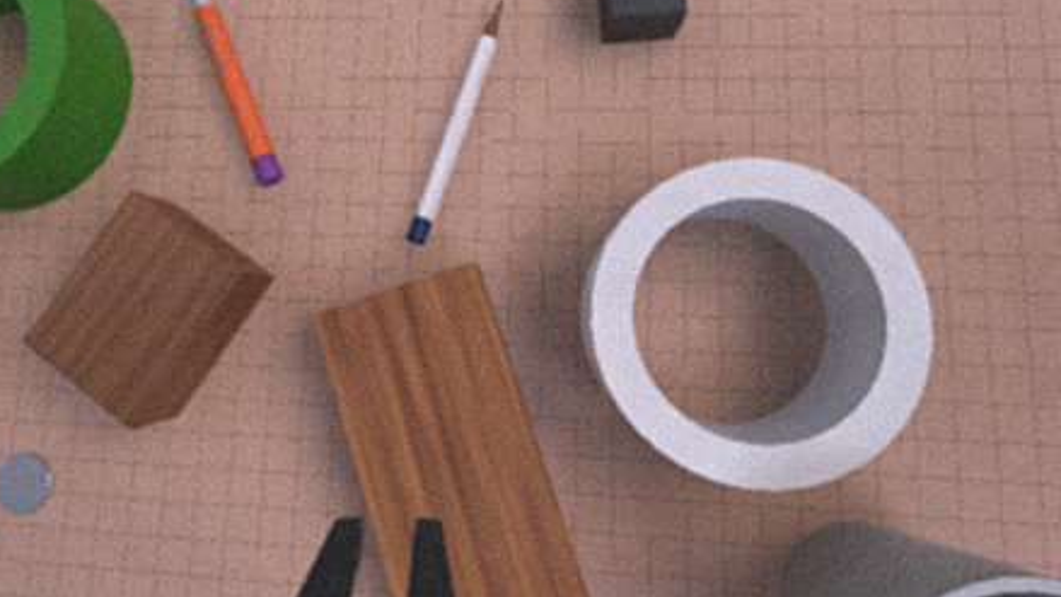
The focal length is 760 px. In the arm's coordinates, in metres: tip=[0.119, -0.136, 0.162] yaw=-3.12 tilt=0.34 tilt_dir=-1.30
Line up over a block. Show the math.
Block: at (457, 462)
Going straight down, the gripper lands at: (433, 464)
Offset right in the picture ~ 0.008 m
Offset up in the picture ~ 0.001 m
Picture right, in the arm's axes = (cos(yaw), sin(yaw)) = (cos(-3.12), sin(-3.12)) = (-1.000, -0.022)
Picture up, in the arm's axes = (-sin(yaw), cos(yaw)) = (0.022, -1.000)
Move = offset right * picture right + offset up * picture up = 0.008 * (-1.000, -0.022) + 0.001 * (0.022, -1.000) = (-0.008, -0.001) m
Goal = tip + move = (0.119, -0.136) + (-0.008, -0.001) = (0.111, -0.137) m
Length of the move = sqrt((-0.008)**2 + (-0.001)**2) = 0.008 m
Already lined up (within 0.02 m)? 0.008 < 0.02, so yes
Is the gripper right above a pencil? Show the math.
Pencil: at (455, 131)
Going straight down, the gripper lands at: (433, 464)
Offset right in the picture ~ 0.005 m
Offset up in the picture ~ 0.121 m
Picture right, in the arm's axes = (cos(yaw), sin(yaw)) = (cos(-3.12), sin(-3.12)) = (-1.000, -0.022)
Picture up, in the arm's axes = (-sin(yaw), cos(yaw)) = (0.022, -1.000)
Move = offset right * picture right + offset up * picture up = 0.005 * (-1.000, -0.022) + 0.121 * (0.022, -1.000) = (-0.002, -0.121) m
Goal = tip + move = (0.119, -0.136) + (-0.002, -0.121) = (0.117, -0.257) m
Length of the move = sqrt((-0.002)**2 + (-0.121)**2) = 0.121 m
Lined up (within 0.02 m)? 0.121 >= 0.02, so no
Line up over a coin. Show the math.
Coin: at (25, 484)
Going straight down, the gripper lands at: (433, 464)
Offset right in the picture ~ -0.166 m
Offset up in the picture ~ -0.017 m
Picture right, in the arm's axes = (cos(yaw), sin(yaw)) = (cos(-3.12), sin(-3.12)) = (-1.000, -0.022)
Picture up, in the arm's axes = (-sin(yaw), cos(yaw)) = (0.022, -1.000)
Move = offset right * picture right + offset up * picture up = -0.166 * (-1.000, -0.022) + (-0.017) * (0.022, -1.000) = (0.166, 0.021) m
Goal = tip + move = (0.119, -0.136) + (0.166, 0.021) = (0.285, -0.115) m
Length of the move = sqrt(0.166**2 + 0.021**2) = 0.167 m
Already lined up (within 0.02 m)? 0.167 >= 0.02, so no
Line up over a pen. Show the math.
Pen: at (235, 85)
Going straight down, the gripper lands at: (433, 464)
Offset right in the picture ~ -0.086 m
Offset up in the picture ~ 0.141 m
Picture right, in the arm's axes = (cos(yaw), sin(yaw)) = (cos(-3.12), sin(-3.12)) = (-1.000, -0.022)
Picture up, in the arm's axes = (-sin(yaw), cos(yaw)) = (0.022, -1.000)
Move = offset right * picture right + offset up * picture up = -0.086 * (-1.000, -0.022) + 0.141 * (0.022, -1.000) = (0.089, -0.139) m
Goal = tip + move = (0.119, -0.136) + (0.089, -0.139) = (0.208, -0.275) m
Length of the move = sqrt(0.089**2 + (-0.139)**2) = 0.165 m
Already lined up (within 0.02 m)? 0.165 >= 0.02, so no
